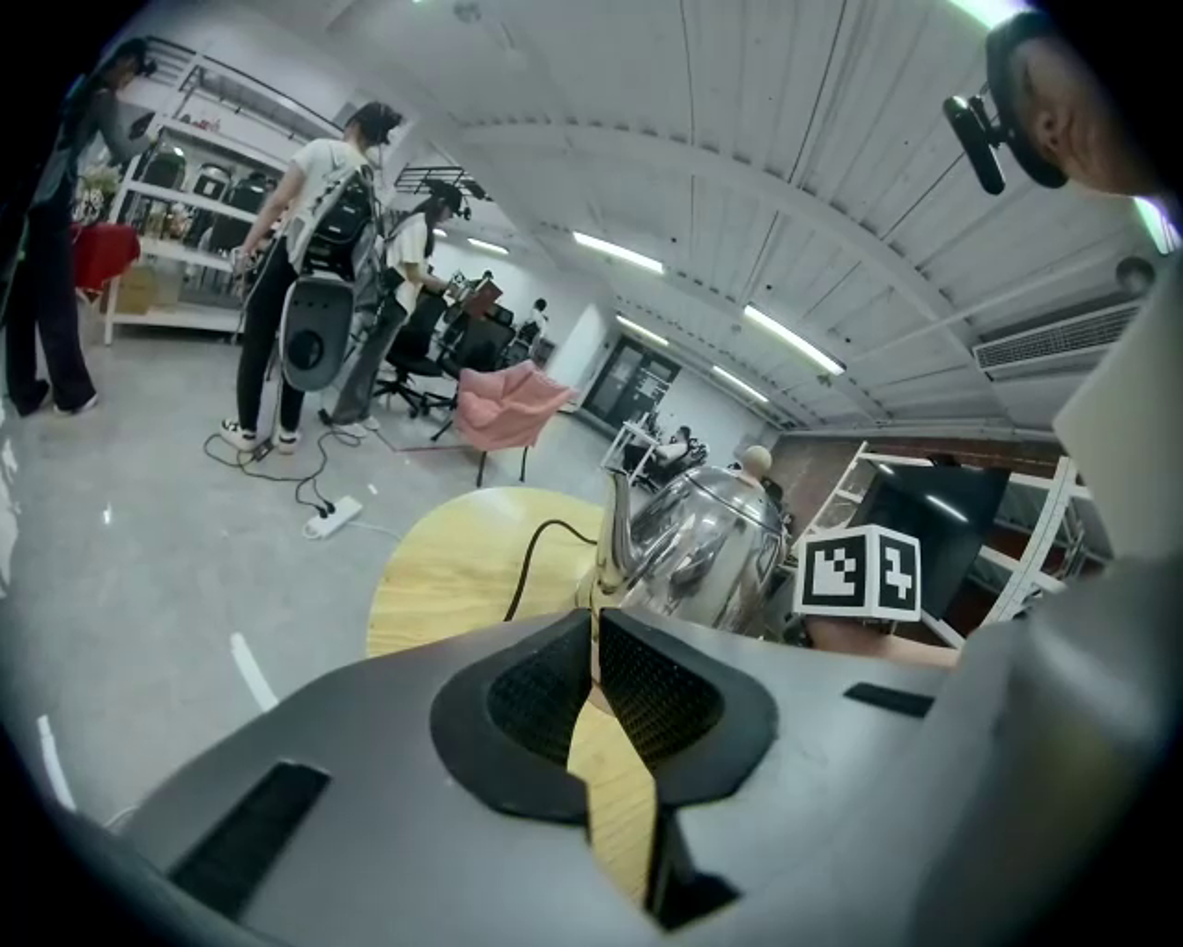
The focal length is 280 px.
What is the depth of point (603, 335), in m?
5.041
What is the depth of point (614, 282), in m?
4.502
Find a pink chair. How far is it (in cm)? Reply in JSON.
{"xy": [509, 405], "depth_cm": 173.9}
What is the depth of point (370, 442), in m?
1.479
